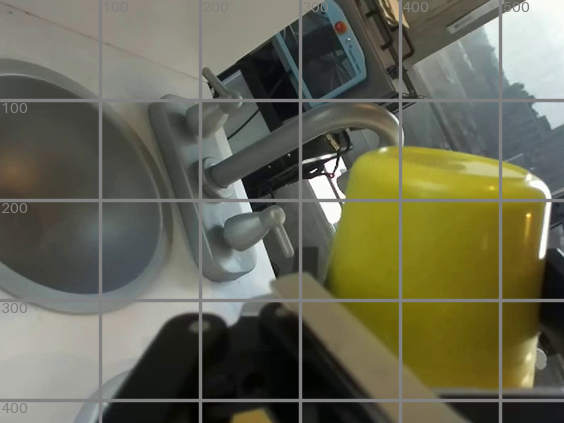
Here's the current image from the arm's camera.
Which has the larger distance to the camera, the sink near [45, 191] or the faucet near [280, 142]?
The faucet
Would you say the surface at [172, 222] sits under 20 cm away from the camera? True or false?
False
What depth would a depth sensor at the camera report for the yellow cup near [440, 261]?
Approx. 11.7 cm
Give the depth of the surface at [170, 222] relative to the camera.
Approx. 38.1 cm
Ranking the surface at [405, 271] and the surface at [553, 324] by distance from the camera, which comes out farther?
The surface at [553, 324]
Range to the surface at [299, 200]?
Approx. 285.2 cm
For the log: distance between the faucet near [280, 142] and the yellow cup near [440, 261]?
Approx. 27.7 cm
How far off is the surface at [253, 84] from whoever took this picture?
Approx. 176.4 cm
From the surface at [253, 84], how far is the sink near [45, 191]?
Approx. 149.6 cm
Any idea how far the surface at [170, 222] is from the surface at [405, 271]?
Approx. 28.2 cm
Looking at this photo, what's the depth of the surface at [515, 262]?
Approx. 12.0 cm
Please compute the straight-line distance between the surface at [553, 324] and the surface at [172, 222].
Approx. 29.1 cm
